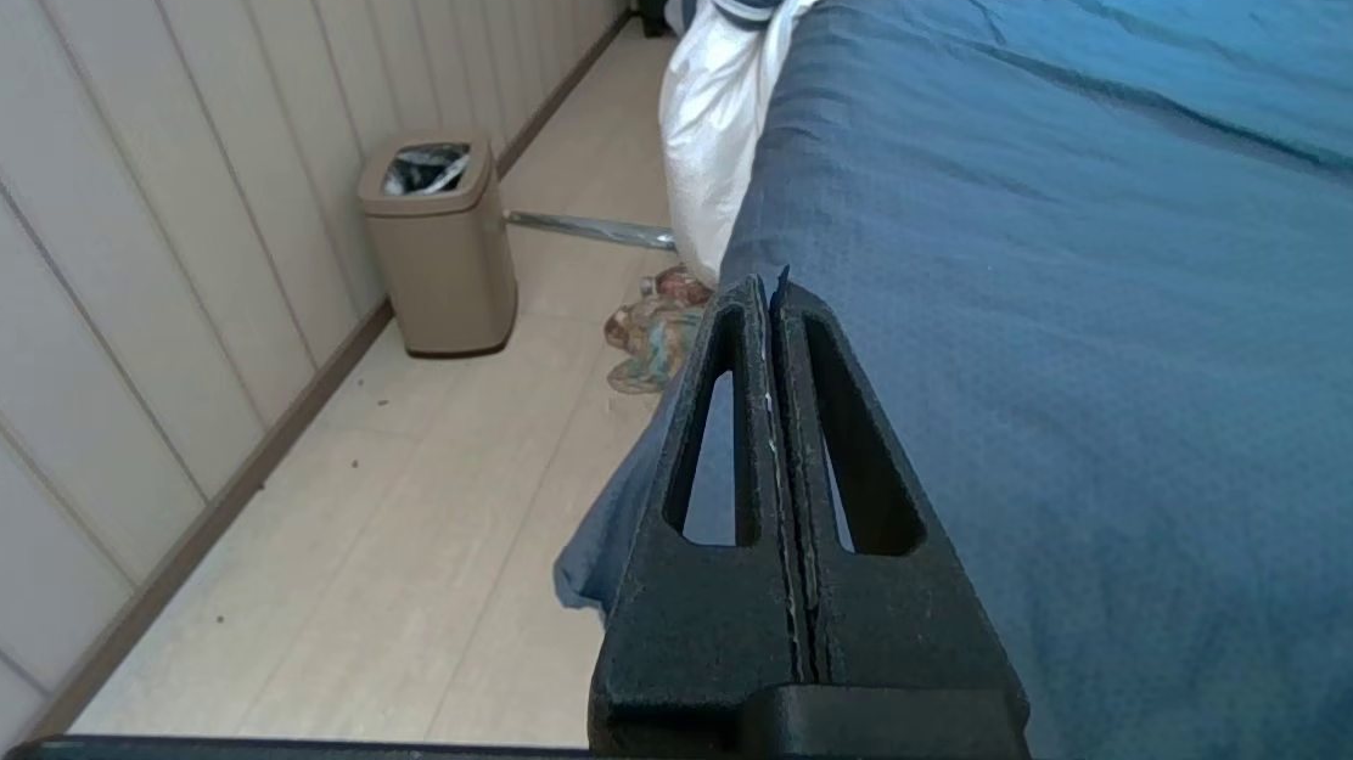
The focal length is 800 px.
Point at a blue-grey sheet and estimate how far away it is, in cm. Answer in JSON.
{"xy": [1115, 180], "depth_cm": 48.7}
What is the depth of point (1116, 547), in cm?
33.1
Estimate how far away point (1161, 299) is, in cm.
40.1
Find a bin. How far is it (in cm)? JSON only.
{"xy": [438, 232], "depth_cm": 96.5}
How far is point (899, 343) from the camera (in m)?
0.376
